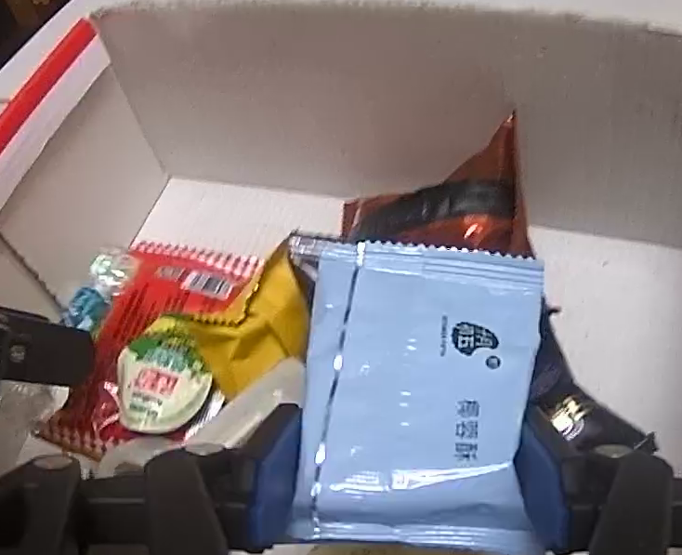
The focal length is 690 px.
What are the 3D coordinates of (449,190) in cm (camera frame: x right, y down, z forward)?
(3.7, -3.0, 23.5)

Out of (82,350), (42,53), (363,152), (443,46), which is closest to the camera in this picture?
(82,350)

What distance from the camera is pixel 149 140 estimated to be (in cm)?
34.5

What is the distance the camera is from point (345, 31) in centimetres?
25.0

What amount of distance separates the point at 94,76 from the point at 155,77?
2.9 cm

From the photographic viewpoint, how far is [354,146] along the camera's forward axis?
11.72 inches

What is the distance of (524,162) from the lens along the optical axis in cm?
26.8

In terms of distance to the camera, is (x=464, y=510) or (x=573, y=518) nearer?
(x=573, y=518)

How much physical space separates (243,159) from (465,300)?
20.0 cm

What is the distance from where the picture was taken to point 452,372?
0.484ft

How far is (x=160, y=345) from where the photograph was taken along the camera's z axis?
240 mm

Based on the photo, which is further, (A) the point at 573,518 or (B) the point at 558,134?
(B) the point at 558,134

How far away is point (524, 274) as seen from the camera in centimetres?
16.3

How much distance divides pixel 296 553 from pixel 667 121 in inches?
8.06

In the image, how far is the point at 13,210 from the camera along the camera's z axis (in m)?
0.266

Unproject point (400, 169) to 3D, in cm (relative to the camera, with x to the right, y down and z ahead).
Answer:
(2.5, -4.7, 29.9)

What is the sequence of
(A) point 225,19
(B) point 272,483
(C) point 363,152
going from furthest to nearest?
(C) point 363,152 > (A) point 225,19 > (B) point 272,483

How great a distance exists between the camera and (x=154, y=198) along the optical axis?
0.358 meters

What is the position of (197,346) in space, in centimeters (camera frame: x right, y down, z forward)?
(-4.8, 2.3, 22.7)

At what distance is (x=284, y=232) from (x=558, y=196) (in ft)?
0.419

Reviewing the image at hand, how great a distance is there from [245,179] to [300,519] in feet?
0.783

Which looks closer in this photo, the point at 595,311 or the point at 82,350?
the point at 82,350

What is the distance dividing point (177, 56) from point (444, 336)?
0.652 feet
